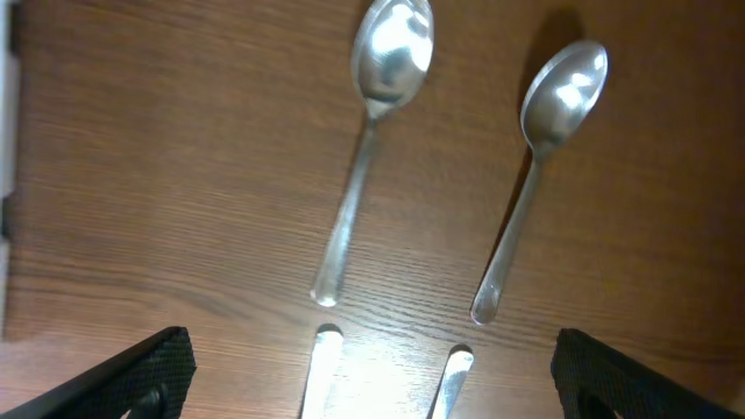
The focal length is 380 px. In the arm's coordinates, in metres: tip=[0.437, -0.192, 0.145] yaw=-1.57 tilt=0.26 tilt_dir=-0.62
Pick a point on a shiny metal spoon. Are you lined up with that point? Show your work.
Shiny metal spoon: at (459, 364)
Spot straight below the gripper: (333, 212)
Error right in the image ~ 0.091 m
Error up in the image ~ -0.119 m
Image right, in the arm's axes = (cos(yaw), sin(yaw)) = (cos(-1.57), sin(-1.57)) = (0.001, -1.000)
Image up, in the arm's axes = (-sin(yaw), cos(yaw)) = (1.000, 0.001)
Move = error right * image right + error up * image up = 0.091 * (0.001, -1.000) + (-0.119) * (1.000, 0.001) = (-0.119, -0.091) m
Goal = tip + move = (0.437, -0.192) + (-0.119, -0.091) = (0.318, -0.283) m
Length of the move = sqrt((-0.119)**2 + (-0.091)**2) = 0.150 m
Lined up (within 0.02 m)? 0.150 >= 0.02, so no
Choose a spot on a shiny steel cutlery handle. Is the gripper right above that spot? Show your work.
Shiny steel cutlery handle: at (330, 277)
Spot straight below the gripper: (333, 212)
Error right in the image ~ -0.003 m
Error up in the image ~ -0.045 m
Image right, in the arm's axes = (cos(yaw), sin(yaw)) = (cos(-1.57), sin(-1.57)) = (0.001, -1.000)
Image up, in the arm's axes = (-sin(yaw), cos(yaw)) = (1.000, 0.001)
Move = error right * image right + error up * image up = -0.003 * (0.001, -1.000) + (-0.045) * (1.000, 0.001) = (-0.045, 0.003) m
Goal = tip + move = (0.437, -0.192) + (-0.045, 0.003) = (0.392, -0.189) m
Length of the move = sqrt((-0.045)**2 + 0.003**2) = 0.045 m
Lined up (within 0.02 m)? 0.045 >= 0.02, so no
